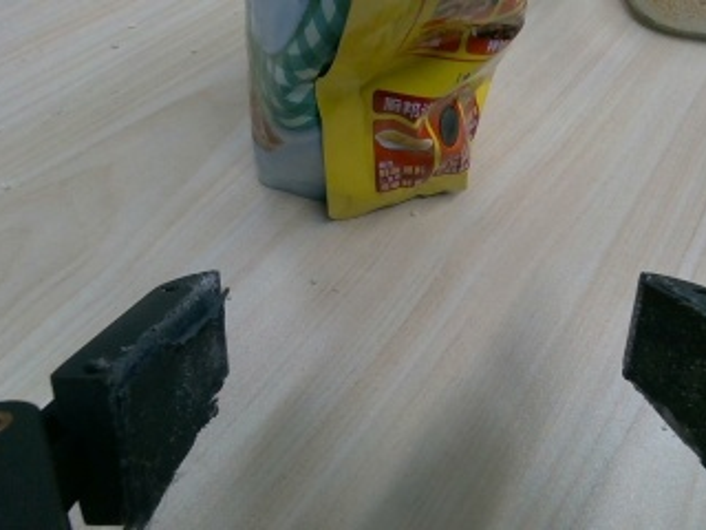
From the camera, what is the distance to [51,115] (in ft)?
0.570

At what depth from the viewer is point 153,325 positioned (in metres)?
0.075

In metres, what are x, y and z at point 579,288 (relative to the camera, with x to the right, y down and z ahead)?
(0.070, 0.007, 0.144)

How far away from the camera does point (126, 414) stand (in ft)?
0.212

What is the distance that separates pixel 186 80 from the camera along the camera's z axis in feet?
0.605

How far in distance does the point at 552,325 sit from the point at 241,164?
0.370 feet

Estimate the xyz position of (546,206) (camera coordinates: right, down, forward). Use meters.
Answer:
(0.066, -0.020, 0.159)

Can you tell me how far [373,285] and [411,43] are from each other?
0.219 feet

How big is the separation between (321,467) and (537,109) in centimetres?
15.1

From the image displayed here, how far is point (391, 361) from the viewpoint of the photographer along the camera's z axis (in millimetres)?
132

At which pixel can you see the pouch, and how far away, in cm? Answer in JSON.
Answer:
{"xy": [384, 93], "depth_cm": 11.9}

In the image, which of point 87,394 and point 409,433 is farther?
point 409,433

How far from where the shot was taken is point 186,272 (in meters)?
0.144

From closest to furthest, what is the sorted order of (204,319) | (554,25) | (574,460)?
1. (204,319)
2. (574,460)
3. (554,25)

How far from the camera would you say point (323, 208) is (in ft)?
0.513

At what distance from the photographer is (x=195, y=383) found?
84 millimetres

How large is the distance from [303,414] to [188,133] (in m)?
0.106

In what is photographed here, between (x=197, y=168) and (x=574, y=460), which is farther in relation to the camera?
(x=197, y=168)
